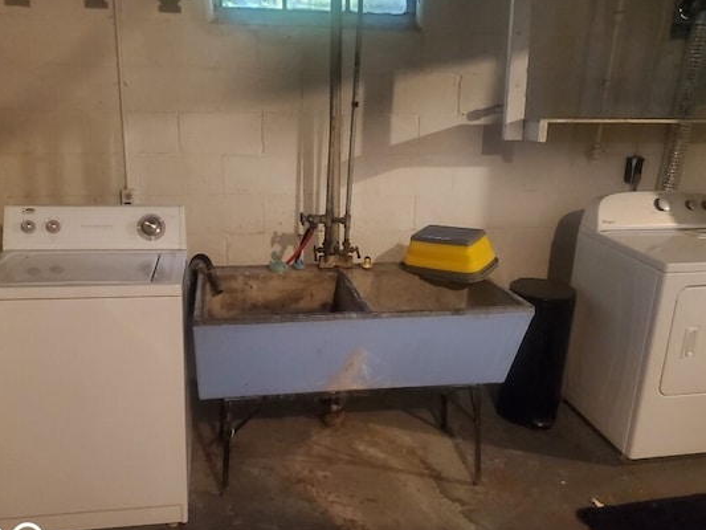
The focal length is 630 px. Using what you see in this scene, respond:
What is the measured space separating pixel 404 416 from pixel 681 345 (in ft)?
3.78

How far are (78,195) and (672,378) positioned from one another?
2399 mm

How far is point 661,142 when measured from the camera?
2.92m

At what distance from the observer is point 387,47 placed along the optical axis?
2595 millimetres

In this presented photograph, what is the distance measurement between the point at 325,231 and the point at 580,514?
1.44m

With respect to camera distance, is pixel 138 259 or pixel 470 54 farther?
pixel 470 54

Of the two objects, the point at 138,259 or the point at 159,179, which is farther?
the point at 159,179

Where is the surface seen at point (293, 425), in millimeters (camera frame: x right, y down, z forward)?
(-254, 687, 2672)

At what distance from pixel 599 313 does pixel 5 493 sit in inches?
88.1

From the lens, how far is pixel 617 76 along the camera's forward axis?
280cm

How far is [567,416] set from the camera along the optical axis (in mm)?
2800

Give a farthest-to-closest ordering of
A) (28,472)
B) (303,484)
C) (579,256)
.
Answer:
(579,256) → (303,484) → (28,472)

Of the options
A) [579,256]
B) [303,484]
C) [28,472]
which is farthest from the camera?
[579,256]

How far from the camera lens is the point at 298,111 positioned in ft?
8.51

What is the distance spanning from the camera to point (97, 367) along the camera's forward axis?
6.03 ft

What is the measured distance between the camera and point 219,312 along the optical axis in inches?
97.2

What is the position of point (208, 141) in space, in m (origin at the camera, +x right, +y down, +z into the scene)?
(-0.58, -0.50, 2.56)

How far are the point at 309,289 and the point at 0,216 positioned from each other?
1226 millimetres

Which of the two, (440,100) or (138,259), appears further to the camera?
(440,100)

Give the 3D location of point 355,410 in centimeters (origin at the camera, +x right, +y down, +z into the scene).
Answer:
(1, 65, 280)

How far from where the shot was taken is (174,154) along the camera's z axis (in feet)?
8.36

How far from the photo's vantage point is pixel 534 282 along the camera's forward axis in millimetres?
2758

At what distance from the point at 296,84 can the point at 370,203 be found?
584mm
